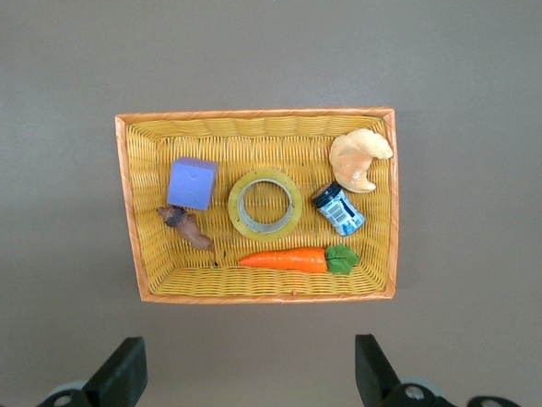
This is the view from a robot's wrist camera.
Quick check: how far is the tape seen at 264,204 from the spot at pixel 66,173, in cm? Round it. approx 33 centimetres
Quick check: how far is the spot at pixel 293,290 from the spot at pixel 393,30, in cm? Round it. approx 42 centimetres
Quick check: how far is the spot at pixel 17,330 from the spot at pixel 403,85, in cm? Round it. approx 78 centimetres
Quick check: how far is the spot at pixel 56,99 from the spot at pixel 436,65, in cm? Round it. approx 59 centimetres
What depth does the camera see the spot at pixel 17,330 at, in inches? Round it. Somewhere near 25 inches.
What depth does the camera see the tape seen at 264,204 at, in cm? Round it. I'd estimate 58 centimetres.
